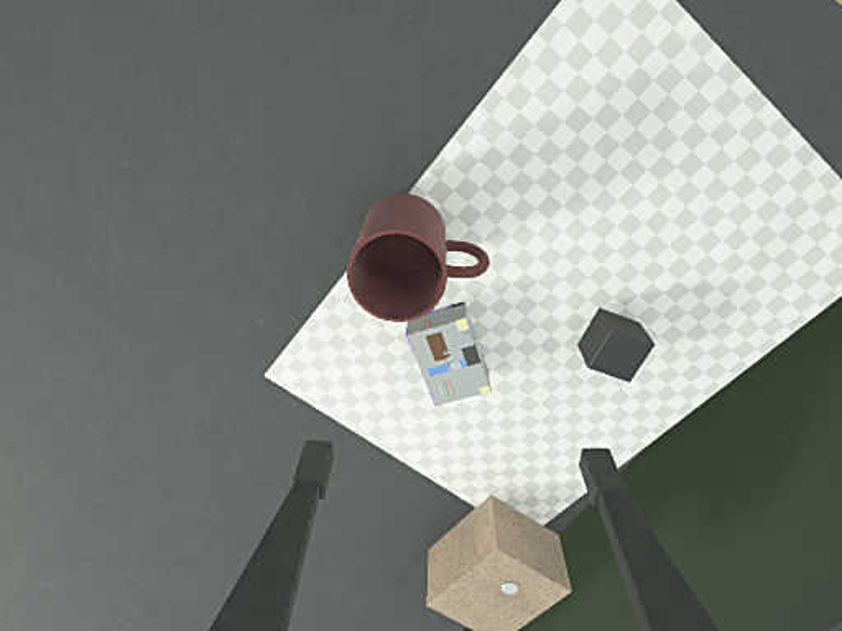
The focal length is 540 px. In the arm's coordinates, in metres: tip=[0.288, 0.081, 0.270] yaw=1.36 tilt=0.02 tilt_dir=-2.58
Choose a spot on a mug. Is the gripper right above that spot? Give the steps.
Mug: at (405, 262)
Going straight down, the gripper lands at: (445, 174)
Offset right in the image ≈ -0.034 m
Offset up in the image ≈ -0.083 m
Image right, in the arm's axes = (cos(yaw), sin(yaw)) = (cos(1.36), sin(1.36)) = (0.209, 0.978)
Image up, in the arm's axes = (-sin(yaw), cos(yaw)) = (-0.978, 0.209)
Move = offset right × image right + offset up × image up = -0.034 × (0.209, 0.978) + (-0.083) × (-0.978, 0.209) = (0.074, -0.051) m
Target = tip + move = (0.288, 0.081) + (0.074, -0.051) = (0.362, 0.030) m
Distance to move = √(0.074² + (-0.051)²) = 0.090 m
Lined up (within 0.02 m)? 0.090 ≥ 0.02, so no
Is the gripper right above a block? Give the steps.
Block: at (615, 345)
Going straight down, the gripper lands at: (445, 174)
Offset right in the image ≈ 0.164 m
Offset up in the image ≈ -0.144 m
Image right, in the arm's axes = (cos(yaw), sin(yaw)) = (cos(1.36), sin(1.36)) = (0.209, 0.978)
Image up, in the arm's axes = (-sin(yaw), cos(yaw)) = (-0.978, 0.209)
Move = offset right × image right + offset up × image up = 0.164 × (0.209, 0.978) + (-0.144) × (-0.978, 0.209) = (0.175, 0.130) m
Target = tip + move = (0.288, 0.081) + (0.175, 0.130) = (0.463, 0.211) m
Distance to move = √(0.175² + 0.130²) = 0.218 m
Lined up (within 0.02 m)? 0.218 ≥ 0.02, so no
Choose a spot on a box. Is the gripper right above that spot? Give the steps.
Box: at (448, 354)
Going straight down, the gripper lands at: (445, 174)
Offset right in the image ≈ 0.009 m
Offset up in the image ≈ -0.164 m
Image right, in the arm's axes = (cos(yaw), sin(yaw)) = (cos(1.36), sin(1.36)) = (0.209, 0.978)
Image up, in the arm's axes = (-sin(yaw), cos(yaw)) = (-0.978, 0.209)
Move = offset right × image right + offset up × image up = 0.009 × (0.209, 0.978) + (-0.164) × (-0.978, 0.209) = (0.162, -0.025) m
Target = tip + move = (0.288, 0.081) + (0.162, -0.025) = (0.450, 0.056) m
Distance to move = √(0.162² + (-0.025)²) = 0.164 m
Lined up (within 0.02 m)? 0.164 ≥ 0.02, so no
